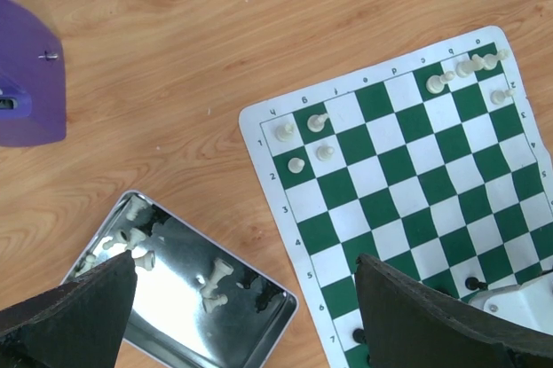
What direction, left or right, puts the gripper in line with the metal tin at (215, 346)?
left

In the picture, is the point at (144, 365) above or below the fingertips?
below

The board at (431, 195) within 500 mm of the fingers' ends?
yes

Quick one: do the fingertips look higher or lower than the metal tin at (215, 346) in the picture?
higher

